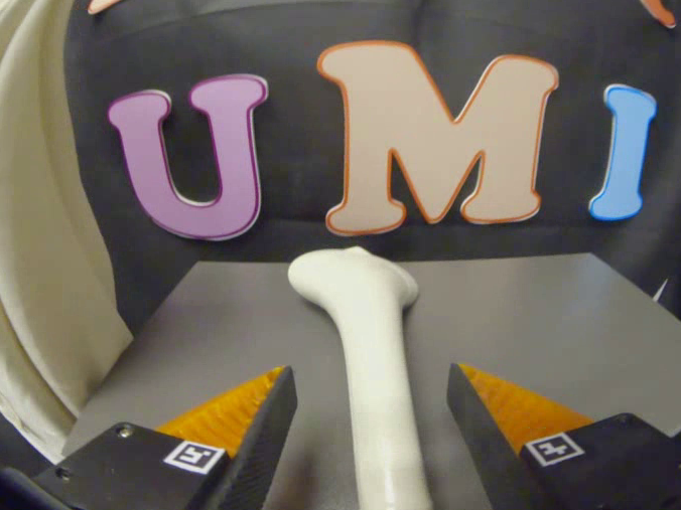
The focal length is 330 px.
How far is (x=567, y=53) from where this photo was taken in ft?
1.06

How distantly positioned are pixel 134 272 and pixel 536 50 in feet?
2.74

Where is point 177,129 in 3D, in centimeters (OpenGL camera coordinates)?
(-25.2, 21.2, -42.3)

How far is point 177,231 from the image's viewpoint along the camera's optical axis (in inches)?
20.48

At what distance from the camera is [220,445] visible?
81mm

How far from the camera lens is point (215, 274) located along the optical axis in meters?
0.37

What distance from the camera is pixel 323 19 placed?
0.33 metres

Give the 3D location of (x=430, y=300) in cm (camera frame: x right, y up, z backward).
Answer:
(8.5, -5.0, -30.4)

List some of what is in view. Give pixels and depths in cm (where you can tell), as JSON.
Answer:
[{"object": "white garment steamer", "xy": [374, 368], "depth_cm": 17.4}, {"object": "cream garment", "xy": [16, 237]}, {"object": "grey table", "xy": [550, 318], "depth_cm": 25.7}]

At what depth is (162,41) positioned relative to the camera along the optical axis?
0.34 metres

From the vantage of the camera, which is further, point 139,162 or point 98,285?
point 139,162

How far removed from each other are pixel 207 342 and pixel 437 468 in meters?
0.21

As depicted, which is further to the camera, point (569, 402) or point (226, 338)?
point (226, 338)

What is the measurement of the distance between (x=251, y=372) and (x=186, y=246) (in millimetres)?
389

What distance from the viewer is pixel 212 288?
1.104ft

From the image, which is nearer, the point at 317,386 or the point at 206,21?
the point at 317,386

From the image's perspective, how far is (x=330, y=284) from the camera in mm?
253

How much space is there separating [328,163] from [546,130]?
0.34 metres
